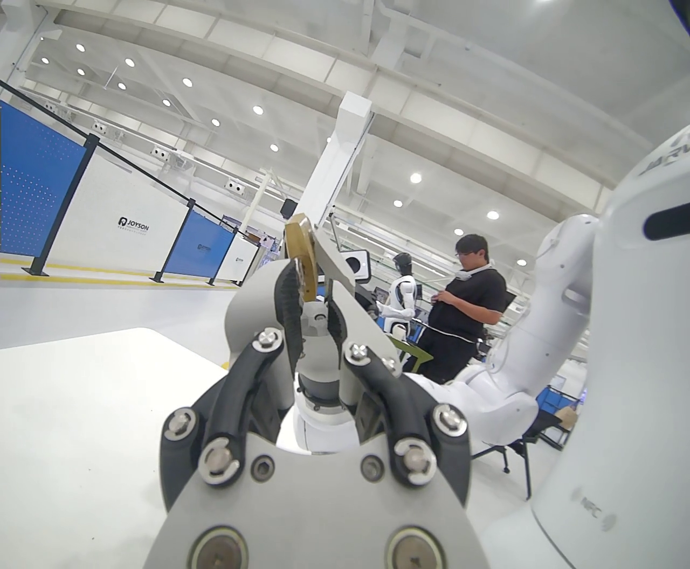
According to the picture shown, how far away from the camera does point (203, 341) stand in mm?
2270

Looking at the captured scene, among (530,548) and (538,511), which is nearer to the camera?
(530,548)

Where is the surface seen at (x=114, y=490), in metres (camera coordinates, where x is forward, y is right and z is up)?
(0.265, -0.239, -0.229)

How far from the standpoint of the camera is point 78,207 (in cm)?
196.2

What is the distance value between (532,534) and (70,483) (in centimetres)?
44.9

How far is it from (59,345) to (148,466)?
30.2 cm

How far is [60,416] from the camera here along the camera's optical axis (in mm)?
311

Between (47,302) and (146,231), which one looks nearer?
(47,302)

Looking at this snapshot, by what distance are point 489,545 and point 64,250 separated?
297.6cm

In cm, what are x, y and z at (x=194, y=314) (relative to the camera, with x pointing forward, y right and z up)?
(280.1, -143.8, -29.5)

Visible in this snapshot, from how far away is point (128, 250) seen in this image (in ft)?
8.717

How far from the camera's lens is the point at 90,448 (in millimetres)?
296

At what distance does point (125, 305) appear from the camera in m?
2.119

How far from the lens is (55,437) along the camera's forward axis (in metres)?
0.282

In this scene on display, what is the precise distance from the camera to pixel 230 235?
4.538 metres

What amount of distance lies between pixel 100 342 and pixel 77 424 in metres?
0.238

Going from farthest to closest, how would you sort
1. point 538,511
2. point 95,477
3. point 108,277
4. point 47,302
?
point 108,277, point 47,302, point 95,477, point 538,511
